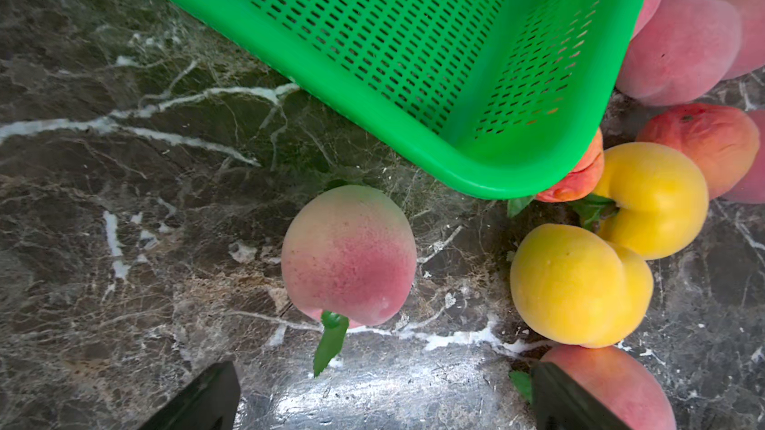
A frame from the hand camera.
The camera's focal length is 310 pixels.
Lateral shift needed to align the end effector with the green basket seen at (459, 40) in inches? Number only. Count right as positive.
Answer:
+2.5
How far should I advance the hand so its fingertips are level with the green basket seen at (459, 40) in inches? Number only.
Answer:
8.4
Please tell me how far I should go up or down in the end effector's frame to center on the green basket seen at (459, 40). Give it in inches. Number only. Count up as positive.
Answer:
+3.5
